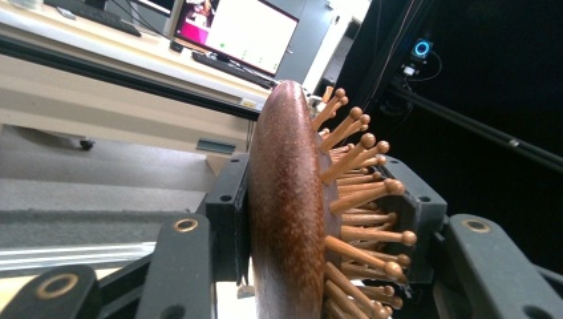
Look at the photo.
How far back from the lens is the spot at pixel 258,193? Give it in inches. Round it. Tell me briefly.
The depth is 3 inches.
Is the spot at pixel 318,51 further away from the camera than the spot at pixel 187,238? Write 1 for yes and 0 for no.
1
Who is nearer to the camera, the spot at pixel 518,95 or the spot at pixel 225,28? Tell me briefly.
The spot at pixel 518,95.
Based on this photo, what's the distance between the spot at pixel 518,95 and the spot at pixel 225,28? Give it in inches. Round it. Tell me briefly.
roughly 53 inches
At what distance from the camera does the spot at pixel 37,100 appear? Give it in inches. Round it. Tell me briefly.
It's about 41 inches away.
How far from the spot at pixel 318,51 is the spot at pixel 460,61? Give it in inches. Round it. Tell me briefly.
Approximately 164 inches.
